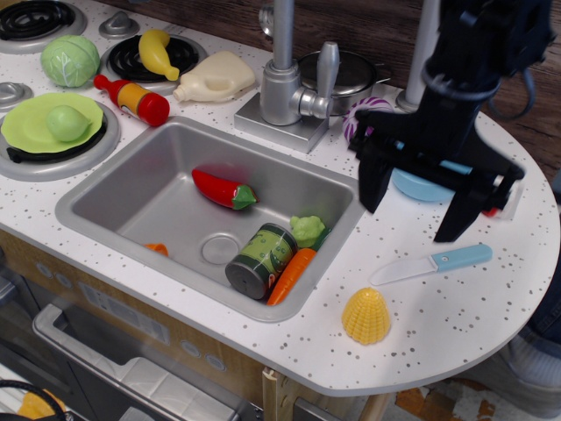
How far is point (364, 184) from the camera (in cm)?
34.4
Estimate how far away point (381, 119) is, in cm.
32.2
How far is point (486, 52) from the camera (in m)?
0.251
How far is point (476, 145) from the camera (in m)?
0.312
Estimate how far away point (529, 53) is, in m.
0.259
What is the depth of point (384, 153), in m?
0.329
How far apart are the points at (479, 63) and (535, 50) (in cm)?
3.0
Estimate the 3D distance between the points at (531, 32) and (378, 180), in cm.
12.1
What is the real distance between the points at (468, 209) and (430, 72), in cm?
8.6
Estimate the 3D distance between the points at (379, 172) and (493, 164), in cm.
6.6
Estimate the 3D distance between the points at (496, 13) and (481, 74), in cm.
2.9
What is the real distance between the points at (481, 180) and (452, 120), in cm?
4.5
